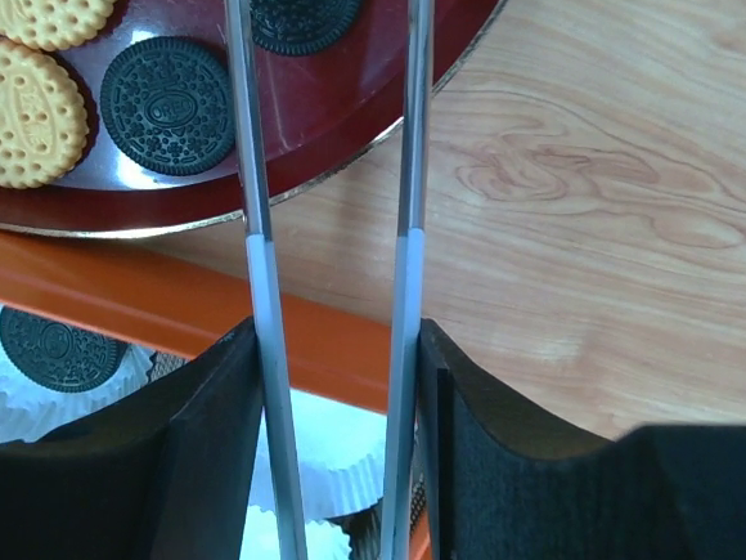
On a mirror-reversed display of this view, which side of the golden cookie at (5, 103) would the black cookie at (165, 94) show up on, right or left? left
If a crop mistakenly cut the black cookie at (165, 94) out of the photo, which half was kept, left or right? right
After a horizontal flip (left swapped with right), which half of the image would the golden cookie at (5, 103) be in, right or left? right
